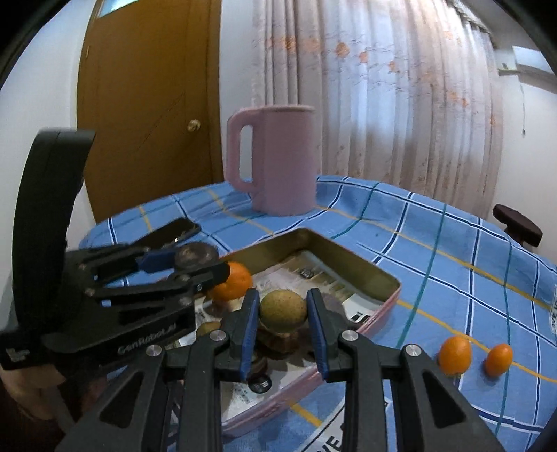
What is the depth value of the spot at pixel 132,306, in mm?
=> 81
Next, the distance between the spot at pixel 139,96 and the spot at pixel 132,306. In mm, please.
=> 1088
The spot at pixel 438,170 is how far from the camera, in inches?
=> 45.2
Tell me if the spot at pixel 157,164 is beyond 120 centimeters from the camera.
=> no
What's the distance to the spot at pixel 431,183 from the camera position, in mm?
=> 1163
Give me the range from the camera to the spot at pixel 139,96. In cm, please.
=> 66.3
